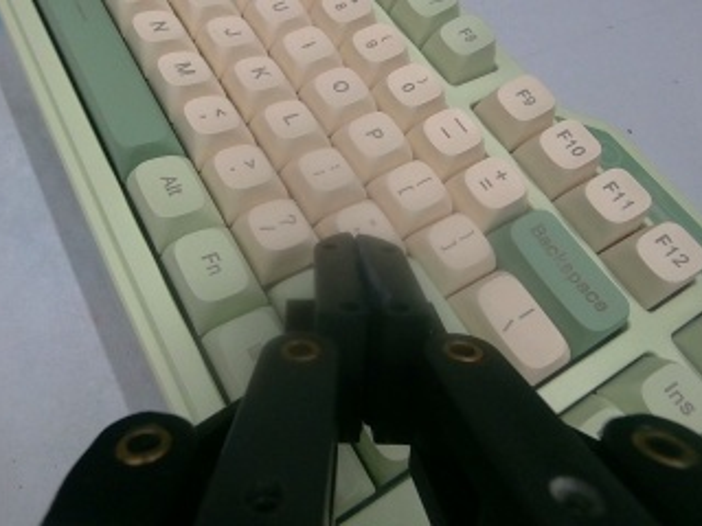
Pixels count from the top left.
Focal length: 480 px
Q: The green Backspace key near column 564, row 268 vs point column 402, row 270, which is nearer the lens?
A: Point column 402, row 270 is in front.
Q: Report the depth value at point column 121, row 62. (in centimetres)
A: It's roughly 12.9 centimetres from the lens.
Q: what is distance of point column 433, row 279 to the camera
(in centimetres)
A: Around 11.9 centimetres.
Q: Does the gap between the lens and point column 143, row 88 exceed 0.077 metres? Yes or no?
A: yes
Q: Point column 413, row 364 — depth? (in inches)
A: I'd say 3.0 inches.
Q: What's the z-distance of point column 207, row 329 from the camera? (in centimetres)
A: Maybe 10.2 centimetres.
